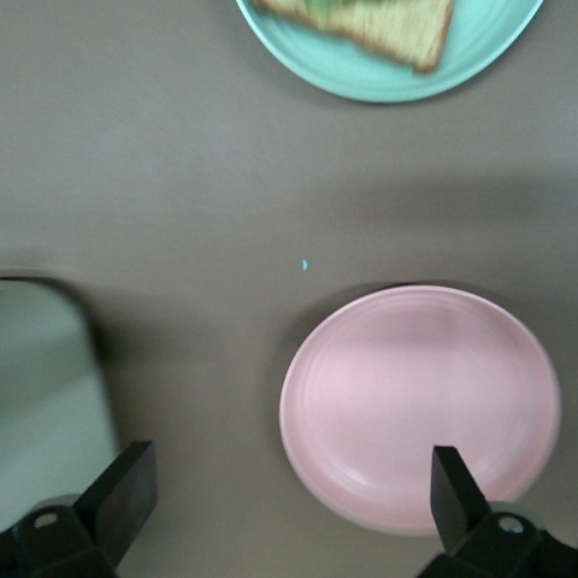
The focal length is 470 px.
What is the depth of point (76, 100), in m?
0.312
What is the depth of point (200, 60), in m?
0.303
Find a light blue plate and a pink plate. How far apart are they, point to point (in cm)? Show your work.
Light blue plate: at (484, 24), depth ≈ 28.1 cm
Pink plate: at (418, 367), depth ≈ 35.0 cm
Offset in the image plane ≈ 22.1 cm
Depth offset = 35.0 - 28.1 = 6.9 cm
Straight-line distance = √(offset in the image plane² + depth offset²) = √(22.1² + 6.9²) = 23.2 cm
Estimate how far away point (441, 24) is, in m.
0.271
